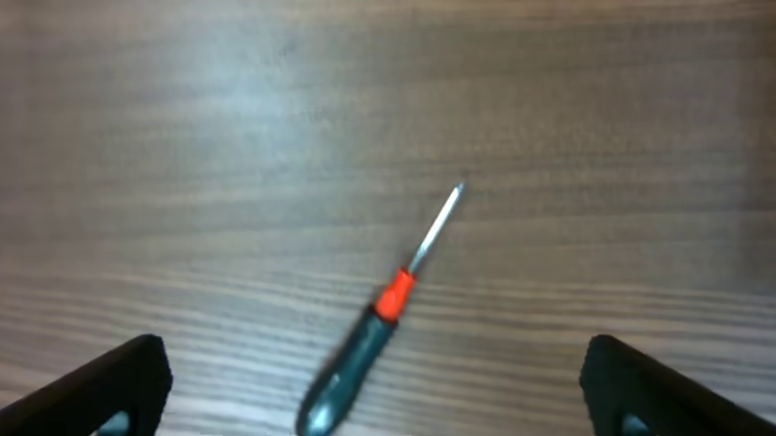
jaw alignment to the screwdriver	left by 2.2 centimetres, down by 10.5 centimetres
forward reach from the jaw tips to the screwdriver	7.7 centimetres
